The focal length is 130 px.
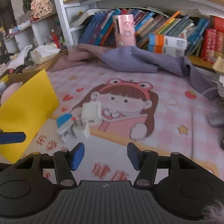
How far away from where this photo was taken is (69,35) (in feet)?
1.777

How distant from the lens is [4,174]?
46 mm

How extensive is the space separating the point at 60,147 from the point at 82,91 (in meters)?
0.194

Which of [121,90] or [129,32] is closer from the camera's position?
[121,90]

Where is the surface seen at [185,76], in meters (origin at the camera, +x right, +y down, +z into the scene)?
(0.258, -0.122, 0.383)

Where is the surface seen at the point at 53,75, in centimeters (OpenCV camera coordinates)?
(-25.3, -16.1, 50.7)

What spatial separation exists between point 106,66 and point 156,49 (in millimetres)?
211

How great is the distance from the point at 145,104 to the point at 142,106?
0.040 feet

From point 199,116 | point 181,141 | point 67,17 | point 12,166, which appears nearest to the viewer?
point 12,166

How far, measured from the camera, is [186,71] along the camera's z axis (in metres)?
0.364

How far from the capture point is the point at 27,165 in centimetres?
6.7

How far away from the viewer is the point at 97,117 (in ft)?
0.856

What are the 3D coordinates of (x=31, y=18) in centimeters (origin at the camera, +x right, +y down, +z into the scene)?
(-58.2, -70.1, 61.7)

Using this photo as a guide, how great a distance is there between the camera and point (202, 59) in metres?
0.400

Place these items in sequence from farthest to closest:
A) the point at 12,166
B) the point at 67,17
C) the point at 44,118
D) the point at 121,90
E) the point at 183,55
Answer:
1. the point at 67,17
2. the point at 183,55
3. the point at 121,90
4. the point at 44,118
5. the point at 12,166

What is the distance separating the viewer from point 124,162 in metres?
0.209

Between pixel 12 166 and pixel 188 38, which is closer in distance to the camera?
pixel 12 166

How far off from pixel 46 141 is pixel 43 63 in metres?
0.461

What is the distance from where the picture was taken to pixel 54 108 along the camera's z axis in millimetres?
330

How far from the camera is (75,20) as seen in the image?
1.658 feet

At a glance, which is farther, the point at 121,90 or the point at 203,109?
the point at 121,90

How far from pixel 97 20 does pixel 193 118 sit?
1.921 ft

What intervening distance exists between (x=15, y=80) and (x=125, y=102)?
0.363 metres
